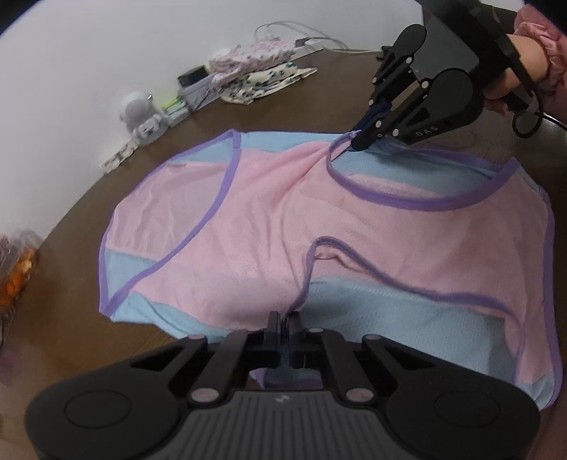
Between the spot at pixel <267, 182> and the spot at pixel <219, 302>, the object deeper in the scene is the spot at pixel <267, 182>.
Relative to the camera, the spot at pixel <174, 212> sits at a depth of 29.5 cm.
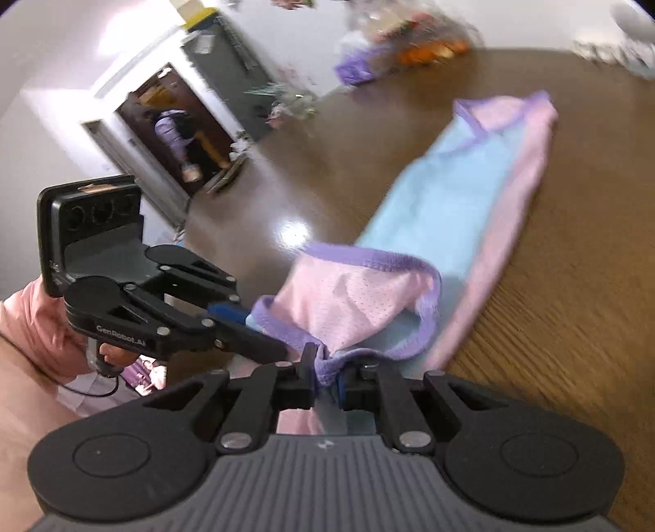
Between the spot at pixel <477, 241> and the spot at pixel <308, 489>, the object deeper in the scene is the spot at pixel <477, 241>.
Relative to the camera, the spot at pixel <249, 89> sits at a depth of 252.4 cm.
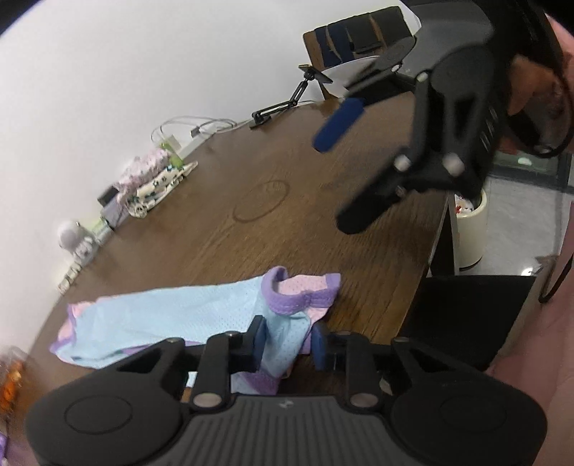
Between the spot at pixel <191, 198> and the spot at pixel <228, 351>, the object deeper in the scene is the spot at pixel <191, 198>.
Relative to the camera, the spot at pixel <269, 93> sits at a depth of 92.6 cm.
